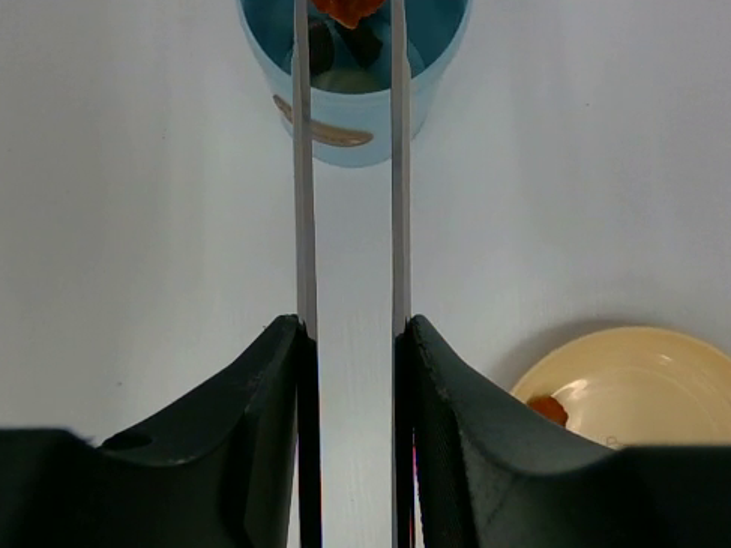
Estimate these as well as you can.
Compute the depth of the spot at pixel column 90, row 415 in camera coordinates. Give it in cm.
Approx. 39.5 cm.
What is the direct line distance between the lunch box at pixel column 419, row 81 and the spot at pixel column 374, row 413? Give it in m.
Approx. 0.228 m.
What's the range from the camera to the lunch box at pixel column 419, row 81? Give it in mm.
Approx. 261 mm.
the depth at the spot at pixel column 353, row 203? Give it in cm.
Approx. 40.1 cm.
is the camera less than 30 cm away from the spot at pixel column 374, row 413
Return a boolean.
False
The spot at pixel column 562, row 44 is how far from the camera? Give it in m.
Approx. 0.405 m.
